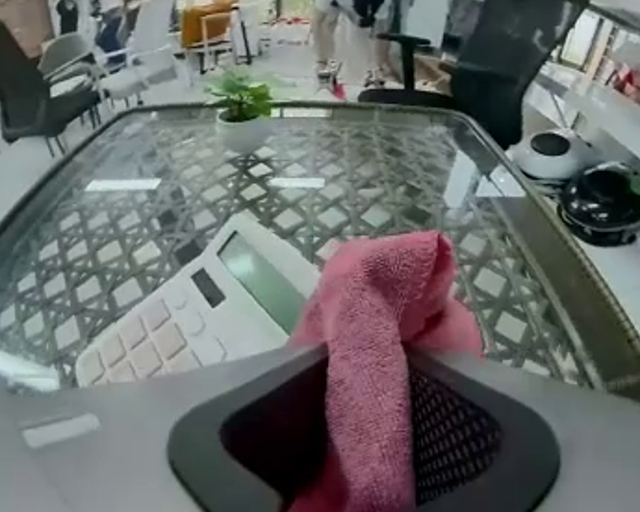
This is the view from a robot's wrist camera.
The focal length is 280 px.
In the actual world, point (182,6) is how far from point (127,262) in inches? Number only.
178.9
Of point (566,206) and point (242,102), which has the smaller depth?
point (242,102)
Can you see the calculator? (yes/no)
yes
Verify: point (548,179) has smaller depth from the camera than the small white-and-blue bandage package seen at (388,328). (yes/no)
not visible
